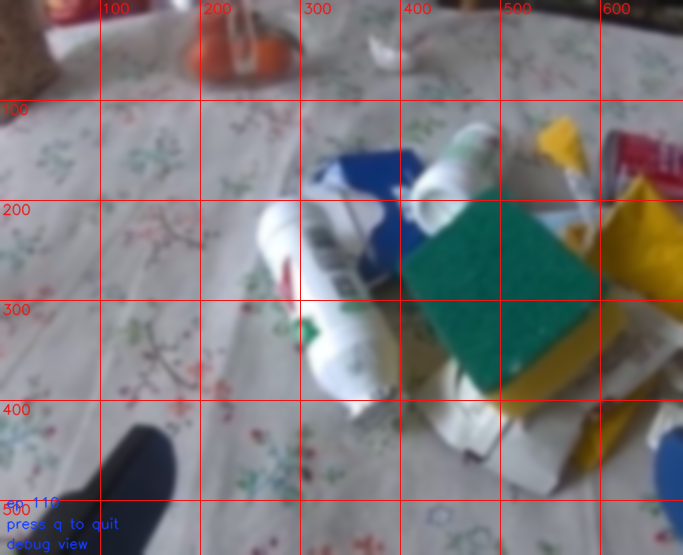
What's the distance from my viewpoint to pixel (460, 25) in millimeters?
471

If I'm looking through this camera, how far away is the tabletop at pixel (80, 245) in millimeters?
318

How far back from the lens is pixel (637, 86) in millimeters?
417

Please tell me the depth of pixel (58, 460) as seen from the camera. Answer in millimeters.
231

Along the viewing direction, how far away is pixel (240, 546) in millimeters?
207

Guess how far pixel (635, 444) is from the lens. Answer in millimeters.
227

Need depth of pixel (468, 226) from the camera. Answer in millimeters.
239

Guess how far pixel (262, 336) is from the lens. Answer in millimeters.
271

